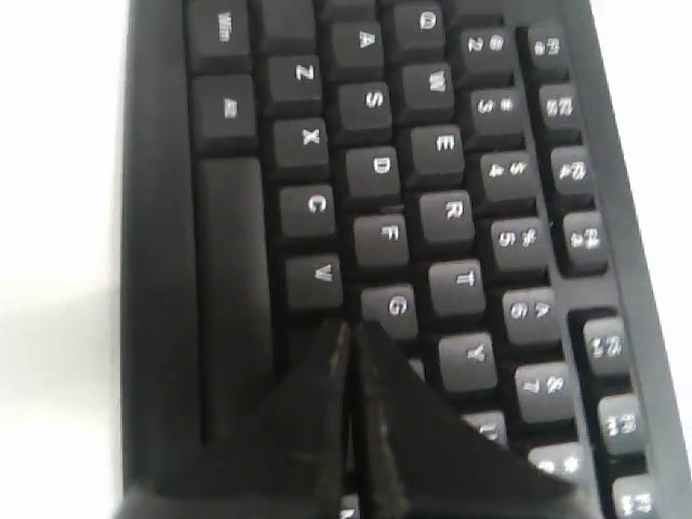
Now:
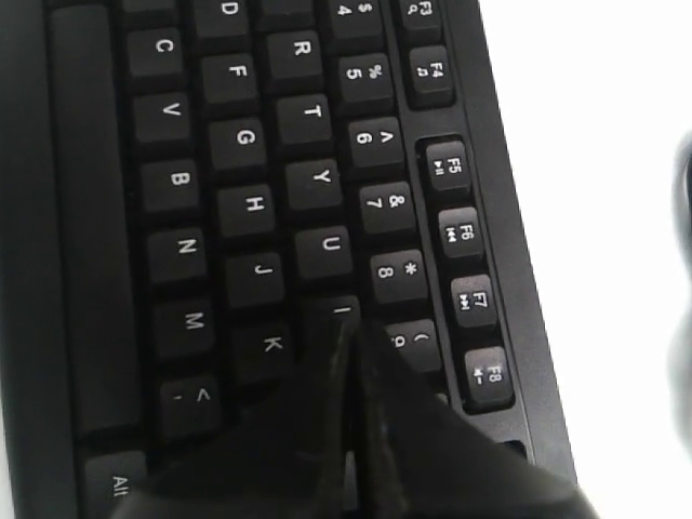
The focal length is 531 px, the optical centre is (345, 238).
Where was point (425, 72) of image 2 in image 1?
[580, 239]
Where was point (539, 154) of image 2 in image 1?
[676, 315]
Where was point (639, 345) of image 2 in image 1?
out of view
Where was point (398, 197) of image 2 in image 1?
[558, 375]
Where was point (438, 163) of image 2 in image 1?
[598, 339]
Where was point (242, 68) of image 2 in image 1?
[394, 230]
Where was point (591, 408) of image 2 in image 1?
out of view
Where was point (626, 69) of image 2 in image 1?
out of view
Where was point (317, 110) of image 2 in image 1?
[470, 277]
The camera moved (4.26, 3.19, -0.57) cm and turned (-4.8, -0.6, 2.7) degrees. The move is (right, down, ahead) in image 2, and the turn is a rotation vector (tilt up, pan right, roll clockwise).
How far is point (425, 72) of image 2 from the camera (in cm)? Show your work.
Same point in image 1: (580, 239)
Lens distortion: small
Without the rotation = (580, 239) rotated by (4.8, 0.6, -2.7) degrees = (586, 183)
Parallax in x = 586 - 425 = 161 px
Pixels from centre = 586 - 345 = 241 px
Depth = (focal length * move right - pixels from centre * move ahead) / parallax = (531 * 4.26 - 241 * (-0.57)) / 161 = (2262.06 - (-137.37)) / 161 = 2399.43 / 161 = 14.9 cm
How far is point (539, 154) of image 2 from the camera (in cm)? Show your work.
Same point in image 1: (676, 315)
Lens distortion: small
Without the rotation = (676, 315) rotated by (4.8, 0.6, -2.7) degrees = (684, 255)
Parallax in x = 684 - 539 = 145 px
Pixels from centre = 684 - 345 = 339 px
Depth = (focal length * move right - pixels from centre * move ahead) / parallax = (531 * 4.26 - 339 * (-0.57)) / 145 = (2262.06 - (-193.23)) / 145 = 2455.29 / 145 = 16.9 cm
